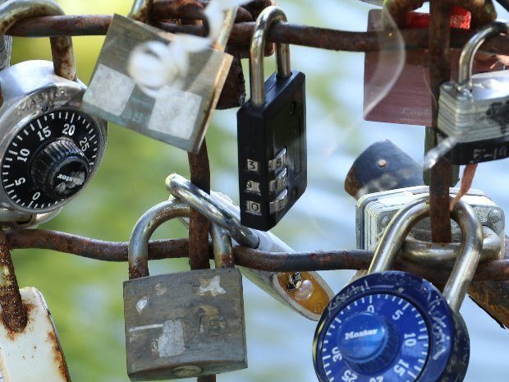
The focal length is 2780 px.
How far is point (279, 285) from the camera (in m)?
1.025
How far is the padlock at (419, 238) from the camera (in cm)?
100.8
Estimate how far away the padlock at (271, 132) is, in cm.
97.1
